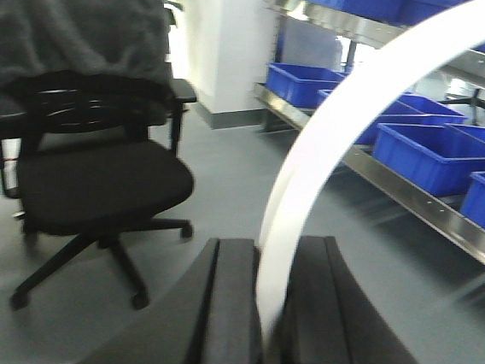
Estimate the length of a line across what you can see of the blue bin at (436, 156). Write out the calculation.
Physical size ~ 27.5 cm
Edge pixels: (423, 189), (449, 127)
Apparent size = sqrt((449 - 423)**2 + (189 - 127)**2) = 67 px
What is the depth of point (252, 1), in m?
2.432
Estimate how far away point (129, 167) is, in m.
1.344
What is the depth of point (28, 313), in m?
1.341
